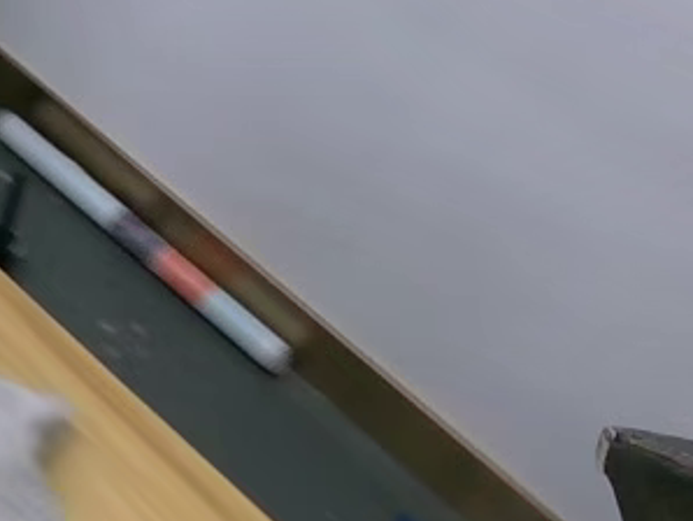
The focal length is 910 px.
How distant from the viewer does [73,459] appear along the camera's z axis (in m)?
0.306

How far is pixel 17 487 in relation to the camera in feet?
0.926

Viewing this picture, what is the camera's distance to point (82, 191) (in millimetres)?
1307

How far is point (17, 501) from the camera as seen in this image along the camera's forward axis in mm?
279

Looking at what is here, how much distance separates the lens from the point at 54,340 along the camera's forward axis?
0.343 metres

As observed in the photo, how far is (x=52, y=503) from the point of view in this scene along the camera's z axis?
0.285 meters

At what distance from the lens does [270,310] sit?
1274 mm

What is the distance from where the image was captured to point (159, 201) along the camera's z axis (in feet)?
4.314

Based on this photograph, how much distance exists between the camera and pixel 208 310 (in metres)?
1.266
